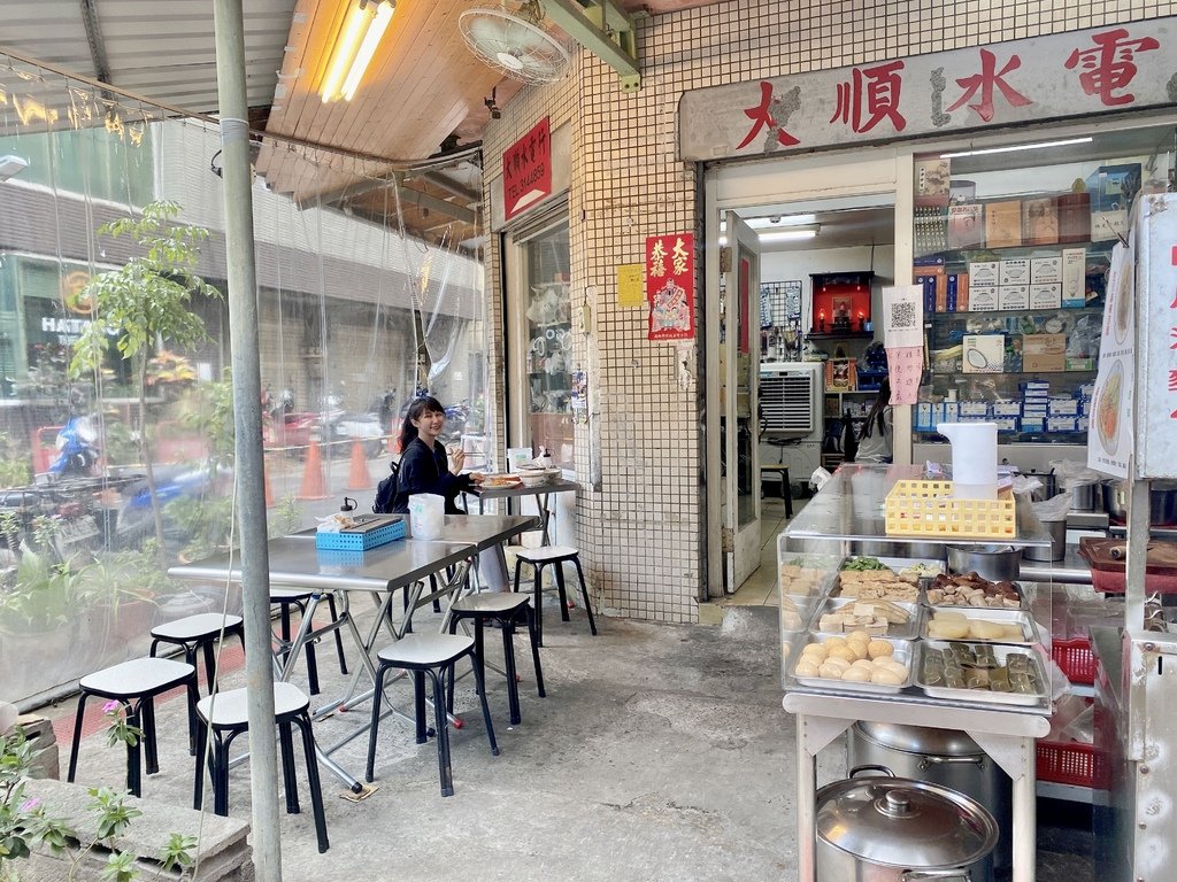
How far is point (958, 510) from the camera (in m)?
2.275
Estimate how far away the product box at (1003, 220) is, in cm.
465.2
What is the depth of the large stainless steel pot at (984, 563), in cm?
283.4
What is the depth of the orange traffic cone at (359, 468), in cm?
619.9
